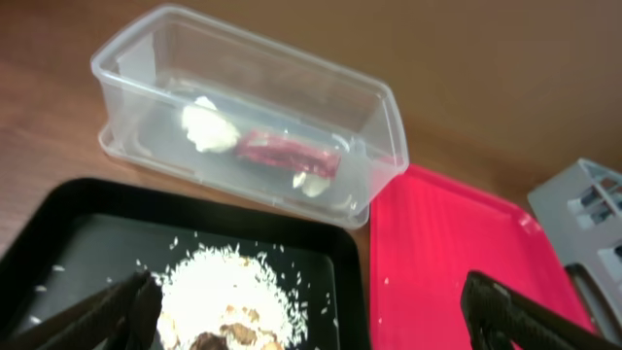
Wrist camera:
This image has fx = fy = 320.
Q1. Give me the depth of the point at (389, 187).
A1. ~45.4 centimetres.

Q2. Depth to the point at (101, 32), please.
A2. ~47.5 centimetres.

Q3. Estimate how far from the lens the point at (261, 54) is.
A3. ~42.7 centimetres.

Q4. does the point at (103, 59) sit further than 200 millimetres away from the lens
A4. Yes.

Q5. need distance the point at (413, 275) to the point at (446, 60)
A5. ~41.6 centimetres.

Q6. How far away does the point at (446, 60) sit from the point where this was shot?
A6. ~58.1 centimetres.

